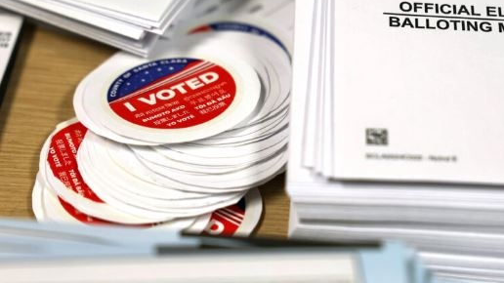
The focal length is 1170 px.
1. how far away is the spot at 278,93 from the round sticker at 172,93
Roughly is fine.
4 centimetres
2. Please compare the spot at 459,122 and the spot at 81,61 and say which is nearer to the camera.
the spot at 459,122
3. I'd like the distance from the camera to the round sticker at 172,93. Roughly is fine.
42 centimetres
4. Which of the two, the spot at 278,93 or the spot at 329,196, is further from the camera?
the spot at 278,93
